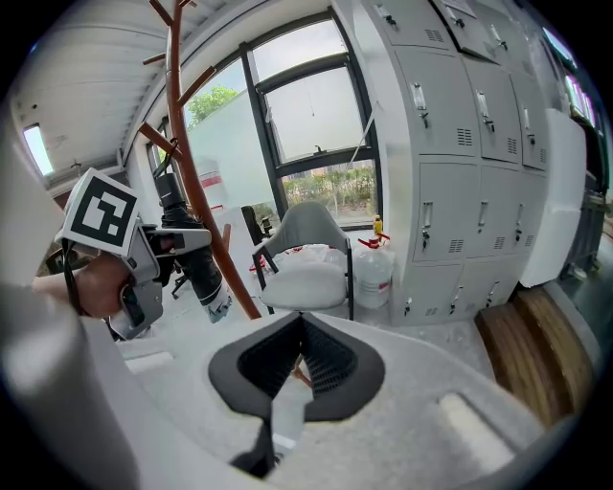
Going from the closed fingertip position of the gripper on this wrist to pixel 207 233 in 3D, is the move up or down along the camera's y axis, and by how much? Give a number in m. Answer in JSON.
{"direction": "up", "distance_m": 0.068}

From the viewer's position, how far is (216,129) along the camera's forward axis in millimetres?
1236

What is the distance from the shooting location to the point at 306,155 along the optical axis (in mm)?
1157

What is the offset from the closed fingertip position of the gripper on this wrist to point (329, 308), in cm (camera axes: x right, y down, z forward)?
(11.4, 22.7, 47.4)

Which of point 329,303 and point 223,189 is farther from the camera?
point 223,189

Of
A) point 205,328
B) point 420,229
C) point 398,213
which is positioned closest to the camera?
point 420,229

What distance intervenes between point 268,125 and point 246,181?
60.4 centimetres

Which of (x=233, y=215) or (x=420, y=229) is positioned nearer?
(x=420, y=229)

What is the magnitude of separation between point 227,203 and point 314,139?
908 mm

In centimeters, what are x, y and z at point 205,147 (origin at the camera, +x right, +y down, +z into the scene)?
(-120.6, -116.8, 138.0)

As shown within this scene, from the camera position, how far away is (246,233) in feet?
4.18

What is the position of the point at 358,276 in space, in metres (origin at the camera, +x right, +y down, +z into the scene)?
(0.360, 0.218, 0.906)

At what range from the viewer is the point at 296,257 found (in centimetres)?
99.6

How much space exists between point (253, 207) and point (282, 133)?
2.709 ft

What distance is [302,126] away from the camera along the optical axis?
1.03 metres

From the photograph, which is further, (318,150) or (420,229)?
(318,150)

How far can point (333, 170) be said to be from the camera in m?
1.17

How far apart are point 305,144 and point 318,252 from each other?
924 millimetres

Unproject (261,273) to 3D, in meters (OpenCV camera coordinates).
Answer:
(-0.232, 0.164, 0.756)

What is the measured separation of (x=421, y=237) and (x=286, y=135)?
50.71 inches

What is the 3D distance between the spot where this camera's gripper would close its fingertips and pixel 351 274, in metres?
0.61

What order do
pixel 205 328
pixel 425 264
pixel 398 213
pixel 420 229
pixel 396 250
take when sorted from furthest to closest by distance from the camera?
pixel 205 328 > pixel 396 250 > pixel 398 213 > pixel 425 264 > pixel 420 229

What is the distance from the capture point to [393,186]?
0.71 metres

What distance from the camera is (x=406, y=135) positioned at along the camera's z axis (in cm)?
38.2

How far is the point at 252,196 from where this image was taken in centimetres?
149.3

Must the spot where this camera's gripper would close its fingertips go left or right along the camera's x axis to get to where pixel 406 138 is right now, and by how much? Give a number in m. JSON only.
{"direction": "right", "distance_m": 0.379}

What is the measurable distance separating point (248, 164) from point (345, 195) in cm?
101.8
